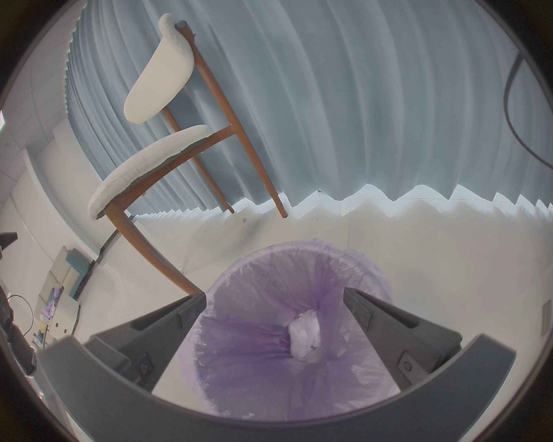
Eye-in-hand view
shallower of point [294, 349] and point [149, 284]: point [294, 349]
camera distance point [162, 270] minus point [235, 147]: -28.7 cm
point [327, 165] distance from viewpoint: 46.7 cm
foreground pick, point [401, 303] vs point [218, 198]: point [401, 303]
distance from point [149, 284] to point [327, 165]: 108.3 cm
